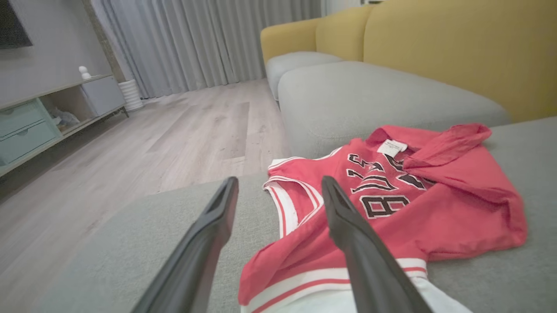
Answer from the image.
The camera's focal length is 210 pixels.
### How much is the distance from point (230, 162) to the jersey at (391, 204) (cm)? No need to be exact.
102 cm.

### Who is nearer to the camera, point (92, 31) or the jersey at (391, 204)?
The jersey at (391, 204).

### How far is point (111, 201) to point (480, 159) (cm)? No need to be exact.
133 cm.

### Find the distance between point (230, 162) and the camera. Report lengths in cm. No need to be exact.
118 cm.

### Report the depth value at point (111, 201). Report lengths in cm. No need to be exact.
102 cm.

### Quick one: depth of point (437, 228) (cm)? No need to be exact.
20 cm.

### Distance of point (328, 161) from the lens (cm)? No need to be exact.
36 cm.

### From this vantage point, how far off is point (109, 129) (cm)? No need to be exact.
210 cm.

